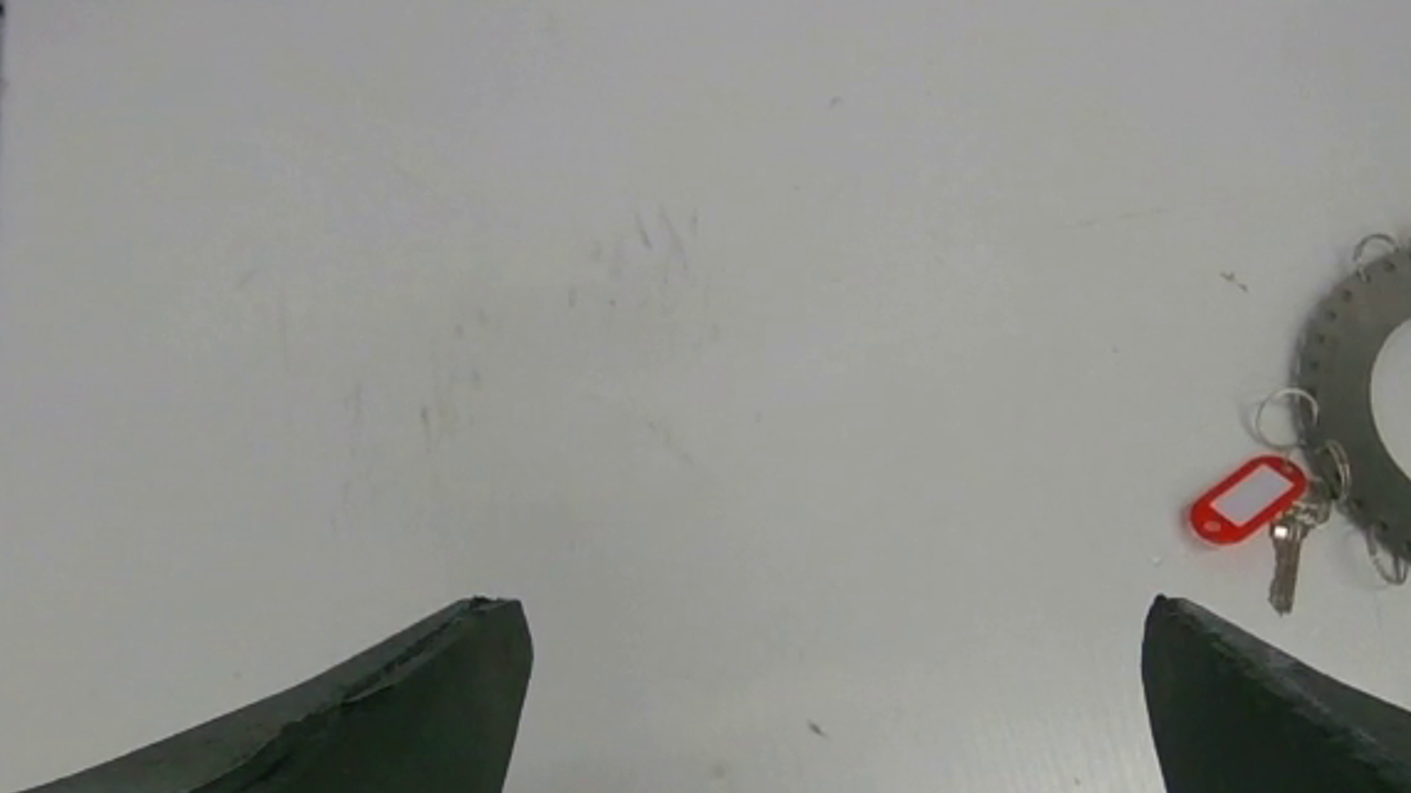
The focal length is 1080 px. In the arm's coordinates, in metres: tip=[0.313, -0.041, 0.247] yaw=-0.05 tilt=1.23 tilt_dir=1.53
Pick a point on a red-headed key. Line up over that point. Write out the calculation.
Red-headed key: pixel (1259, 492)
Where the gripper would land: (841, 779)
Gap right in the picture: about 0.148 m
Gap up in the picture: about 0.100 m
Picture right, in the arm's axes = (cos(yaw), sin(yaw)) = (cos(-0.05), sin(-0.05)) = (0.999, -0.050)
Picture up, in the arm's axes = (-sin(yaw), cos(yaw)) = (0.050, 0.999)
Move = gap right * picture right + gap up * picture up = 0.148 * (0.999, -0.050) + 0.100 * (0.050, 0.999) = (0.153, 0.092) m
Target = tip + move = (0.313, -0.041) + (0.153, 0.092) = (0.466, 0.051) m
Distance to move = sqrt(0.153^2 + 0.092^2) = 0.179 m
Lined up already (within 0.02 m)? 0.179 >= 0.02, so no
